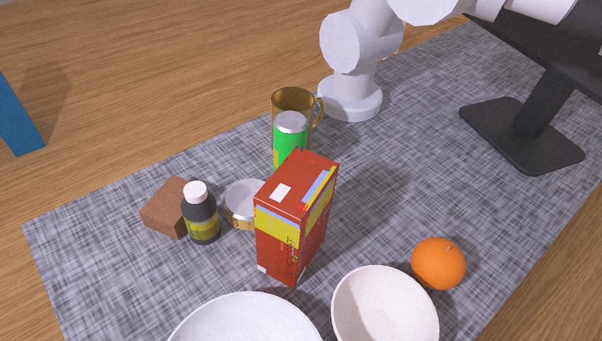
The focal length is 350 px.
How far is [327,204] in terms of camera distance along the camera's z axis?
18.48 inches

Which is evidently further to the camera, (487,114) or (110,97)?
(110,97)

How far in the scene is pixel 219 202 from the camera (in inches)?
23.21

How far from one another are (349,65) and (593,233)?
1.410 metres

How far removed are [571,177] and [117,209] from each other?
2.706 feet

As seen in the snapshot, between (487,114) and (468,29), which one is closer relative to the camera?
(487,114)

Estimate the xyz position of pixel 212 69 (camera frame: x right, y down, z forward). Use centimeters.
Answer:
(-51.5, -58.5, 205.9)

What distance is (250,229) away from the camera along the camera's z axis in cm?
54.9

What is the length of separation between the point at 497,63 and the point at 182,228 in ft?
2.994

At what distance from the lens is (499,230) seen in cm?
58.6

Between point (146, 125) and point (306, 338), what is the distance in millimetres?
1537

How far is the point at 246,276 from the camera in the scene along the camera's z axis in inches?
19.86

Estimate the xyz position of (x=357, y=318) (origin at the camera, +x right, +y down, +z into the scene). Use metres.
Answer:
(0.075, 0.197, 0.470)

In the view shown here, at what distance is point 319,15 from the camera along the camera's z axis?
2640mm

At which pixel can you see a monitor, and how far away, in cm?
[546,99], 69.0 cm

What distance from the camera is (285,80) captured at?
203.1cm

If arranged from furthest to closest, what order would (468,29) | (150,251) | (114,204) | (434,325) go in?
1. (468,29)
2. (114,204)
3. (150,251)
4. (434,325)

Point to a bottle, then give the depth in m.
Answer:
[200, 214], 0.481 m

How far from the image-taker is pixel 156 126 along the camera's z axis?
1.699 metres

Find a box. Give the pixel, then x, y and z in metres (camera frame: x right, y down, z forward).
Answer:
(166, 209), at (-0.201, 0.058, 0.527)
